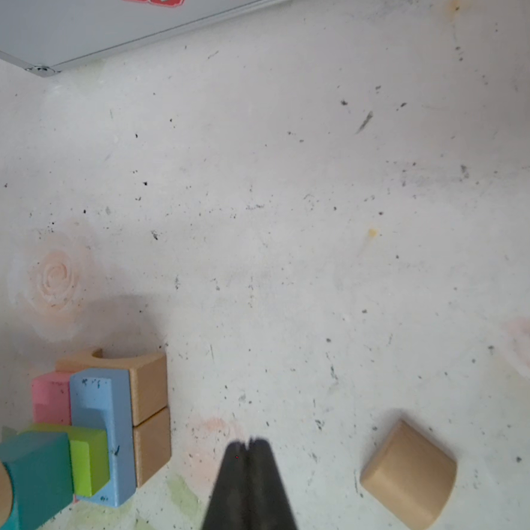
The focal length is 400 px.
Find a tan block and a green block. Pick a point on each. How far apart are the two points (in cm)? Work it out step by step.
Tan block: at (408, 475), depth ≈ 17.5 cm
Green block: at (88, 440), depth ≈ 19.4 cm
Difference in the image plane ≈ 14.6 cm
Depth difference = 19.4 − 17.5 = 1.9 cm
Total distance = √(difference in the image plane² + depth difference²) = √(14.6² + 1.9²) = 14.7 cm
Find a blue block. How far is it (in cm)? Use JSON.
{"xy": [100, 388], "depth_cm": 20.5}
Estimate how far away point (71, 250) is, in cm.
27.3
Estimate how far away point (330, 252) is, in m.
0.203
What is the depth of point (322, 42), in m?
0.205
